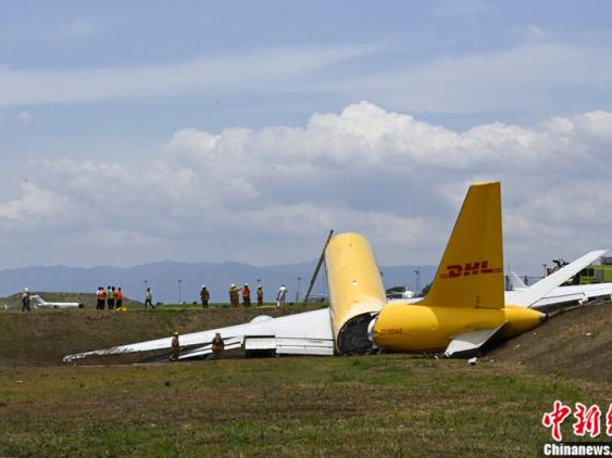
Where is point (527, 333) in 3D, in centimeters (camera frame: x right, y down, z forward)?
(776, 367, 3907)

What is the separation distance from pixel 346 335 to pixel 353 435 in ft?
79.3

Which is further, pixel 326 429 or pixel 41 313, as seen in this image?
pixel 41 313

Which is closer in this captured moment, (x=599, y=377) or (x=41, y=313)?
(x=599, y=377)

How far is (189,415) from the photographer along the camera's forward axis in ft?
75.7

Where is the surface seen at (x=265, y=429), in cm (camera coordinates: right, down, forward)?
(-73, 365, 2022)

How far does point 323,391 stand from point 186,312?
1713 inches

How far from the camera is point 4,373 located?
3955 centimetres

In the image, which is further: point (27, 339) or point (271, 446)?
point (27, 339)

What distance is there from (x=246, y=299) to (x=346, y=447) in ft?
184

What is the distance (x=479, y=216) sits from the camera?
36382 millimetres

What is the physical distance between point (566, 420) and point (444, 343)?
18013 millimetres

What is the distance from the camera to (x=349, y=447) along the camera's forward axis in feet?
58.2

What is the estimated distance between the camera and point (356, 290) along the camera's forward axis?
47189 mm

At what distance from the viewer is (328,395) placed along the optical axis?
2629cm

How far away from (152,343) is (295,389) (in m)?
22.1

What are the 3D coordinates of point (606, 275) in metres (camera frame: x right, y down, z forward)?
(21.09, 3.25, 78.52)

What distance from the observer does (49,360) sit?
2251 inches

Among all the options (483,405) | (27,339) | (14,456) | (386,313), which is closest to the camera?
(14,456)

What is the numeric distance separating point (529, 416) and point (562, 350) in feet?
42.3

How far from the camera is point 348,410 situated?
23.0 m

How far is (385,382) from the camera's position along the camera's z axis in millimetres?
29399

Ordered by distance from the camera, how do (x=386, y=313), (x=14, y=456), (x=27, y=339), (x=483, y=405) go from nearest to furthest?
1. (x=14, y=456)
2. (x=483, y=405)
3. (x=386, y=313)
4. (x=27, y=339)
